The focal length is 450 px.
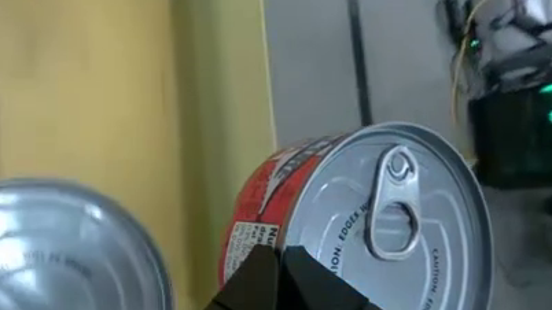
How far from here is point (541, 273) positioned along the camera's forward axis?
2592mm

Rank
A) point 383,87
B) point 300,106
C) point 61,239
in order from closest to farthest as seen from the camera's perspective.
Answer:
1. point 61,239
2. point 300,106
3. point 383,87

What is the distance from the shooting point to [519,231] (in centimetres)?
260.5

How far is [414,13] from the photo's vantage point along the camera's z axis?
7.225 ft

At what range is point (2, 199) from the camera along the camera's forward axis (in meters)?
0.173

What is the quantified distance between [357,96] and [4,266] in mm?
1715

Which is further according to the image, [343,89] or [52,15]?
[343,89]

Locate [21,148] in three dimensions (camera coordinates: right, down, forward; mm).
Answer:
(-113, -3, 189)

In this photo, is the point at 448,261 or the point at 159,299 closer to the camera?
the point at 448,261

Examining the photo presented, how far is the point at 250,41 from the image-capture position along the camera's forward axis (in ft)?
0.689

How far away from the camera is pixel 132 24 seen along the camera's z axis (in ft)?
0.776

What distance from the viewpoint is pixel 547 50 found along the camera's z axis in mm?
2454

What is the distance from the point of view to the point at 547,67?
96.51 inches

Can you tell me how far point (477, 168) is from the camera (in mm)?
2424

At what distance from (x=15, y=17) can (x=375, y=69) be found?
1821mm

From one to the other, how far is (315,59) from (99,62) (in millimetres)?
1497

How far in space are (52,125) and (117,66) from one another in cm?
4.7

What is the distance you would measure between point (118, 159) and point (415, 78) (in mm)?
2053

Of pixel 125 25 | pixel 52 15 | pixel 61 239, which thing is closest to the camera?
pixel 61 239

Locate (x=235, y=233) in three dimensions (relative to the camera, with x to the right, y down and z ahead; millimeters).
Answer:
(-11, 21, 118)

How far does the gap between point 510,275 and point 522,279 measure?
162 mm

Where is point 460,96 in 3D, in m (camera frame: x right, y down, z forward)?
(0.931, -0.291, 2.397)

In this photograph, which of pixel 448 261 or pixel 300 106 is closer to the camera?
pixel 448 261
